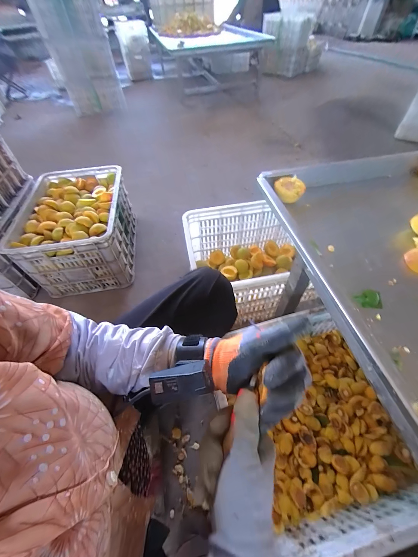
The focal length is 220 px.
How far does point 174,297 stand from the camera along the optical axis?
426mm

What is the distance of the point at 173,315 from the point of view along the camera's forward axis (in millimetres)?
431

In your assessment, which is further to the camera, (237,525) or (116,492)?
(116,492)

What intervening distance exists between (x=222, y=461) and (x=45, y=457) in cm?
15.5

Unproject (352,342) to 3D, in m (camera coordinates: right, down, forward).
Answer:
(0.248, 0.110, 0.380)

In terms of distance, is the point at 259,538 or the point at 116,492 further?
the point at 116,492

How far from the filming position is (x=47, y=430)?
0.575ft

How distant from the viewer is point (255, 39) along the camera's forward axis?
193.6cm

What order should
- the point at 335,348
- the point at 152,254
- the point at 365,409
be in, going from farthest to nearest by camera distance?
the point at 152,254, the point at 335,348, the point at 365,409

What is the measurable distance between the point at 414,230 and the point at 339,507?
587 millimetres

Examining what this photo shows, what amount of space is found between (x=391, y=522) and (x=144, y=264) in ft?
3.44

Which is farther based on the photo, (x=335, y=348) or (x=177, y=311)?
(x=335, y=348)

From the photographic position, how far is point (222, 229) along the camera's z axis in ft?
2.79

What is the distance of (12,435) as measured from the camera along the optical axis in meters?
0.16

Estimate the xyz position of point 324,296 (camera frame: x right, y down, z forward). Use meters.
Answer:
(0.226, 0.035, 0.427)

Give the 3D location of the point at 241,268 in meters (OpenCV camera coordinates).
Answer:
(0.130, -0.041, 0.873)

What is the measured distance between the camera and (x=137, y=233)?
112.5 cm

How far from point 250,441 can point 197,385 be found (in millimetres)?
73

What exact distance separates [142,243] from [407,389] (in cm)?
107.0

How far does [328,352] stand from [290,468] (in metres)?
0.29

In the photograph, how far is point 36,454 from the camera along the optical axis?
0.556 feet

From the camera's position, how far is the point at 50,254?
0.71 m

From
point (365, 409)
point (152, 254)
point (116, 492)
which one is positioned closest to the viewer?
point (116, 492)
